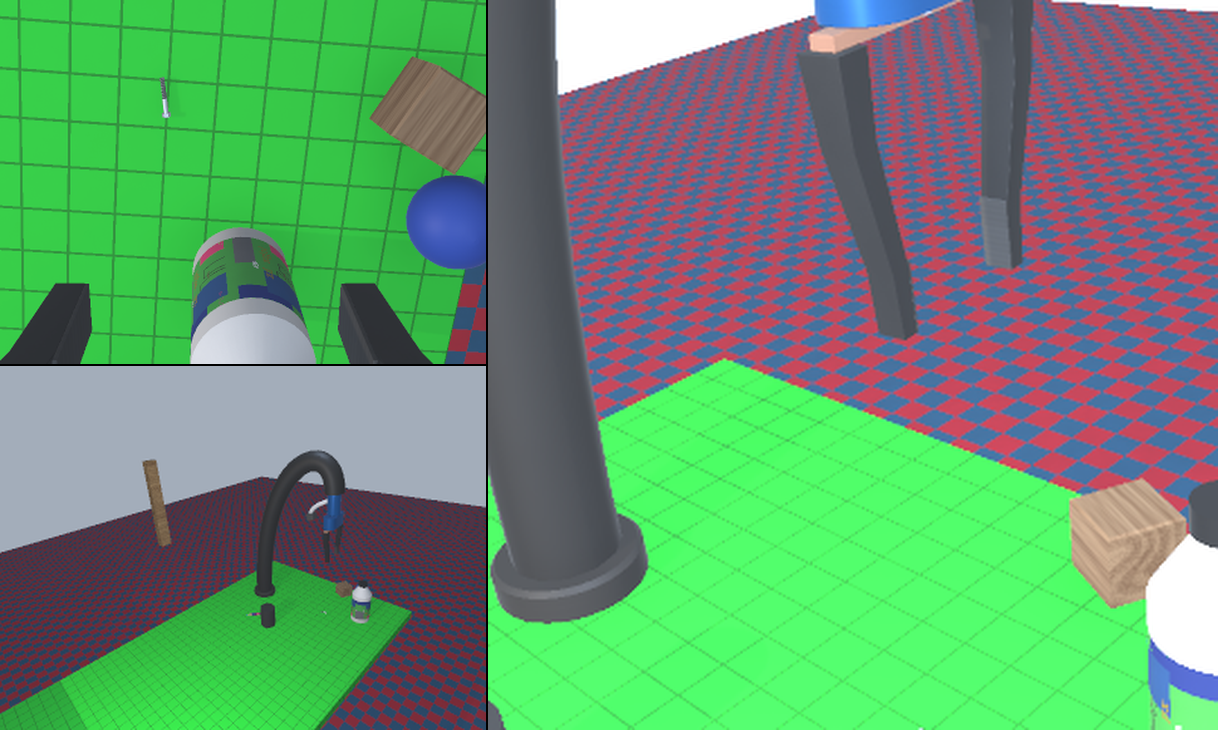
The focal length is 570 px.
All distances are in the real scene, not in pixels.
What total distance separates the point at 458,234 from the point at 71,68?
0.801ft

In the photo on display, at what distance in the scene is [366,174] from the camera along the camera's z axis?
14.72 inches

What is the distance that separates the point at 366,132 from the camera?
0.364m

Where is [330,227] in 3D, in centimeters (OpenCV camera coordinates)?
(5.8, 3.0, 38.5)

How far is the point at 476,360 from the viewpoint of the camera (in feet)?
4.722

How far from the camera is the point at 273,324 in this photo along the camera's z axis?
0.282 metres

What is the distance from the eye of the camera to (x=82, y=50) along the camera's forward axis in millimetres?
335

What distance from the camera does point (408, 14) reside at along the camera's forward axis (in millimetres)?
342

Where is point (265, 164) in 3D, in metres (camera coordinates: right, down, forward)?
(0.014, -0.011, 0.367)

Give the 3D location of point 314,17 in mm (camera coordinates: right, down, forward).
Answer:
(42, -98, 338)

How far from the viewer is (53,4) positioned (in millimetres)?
325

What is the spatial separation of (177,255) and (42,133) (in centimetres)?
11.8

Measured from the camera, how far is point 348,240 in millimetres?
389

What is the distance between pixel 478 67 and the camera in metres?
0.356
